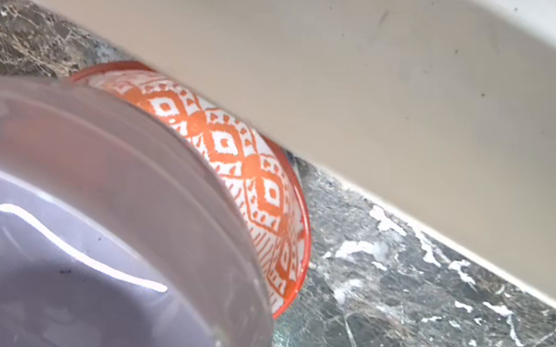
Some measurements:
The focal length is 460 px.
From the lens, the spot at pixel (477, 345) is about 25 cm away.
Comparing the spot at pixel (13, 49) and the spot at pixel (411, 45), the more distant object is the spot at pixel (13, 49).
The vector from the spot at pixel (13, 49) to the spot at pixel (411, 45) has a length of 19 cm.
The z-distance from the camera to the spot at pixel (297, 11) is 18 cm.
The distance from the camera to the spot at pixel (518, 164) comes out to 20 cm.
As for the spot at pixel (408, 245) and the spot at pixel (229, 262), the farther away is the spot at pixel (408, 245).
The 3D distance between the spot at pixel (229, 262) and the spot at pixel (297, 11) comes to 13 cm.
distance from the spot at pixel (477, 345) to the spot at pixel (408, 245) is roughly 7 cm
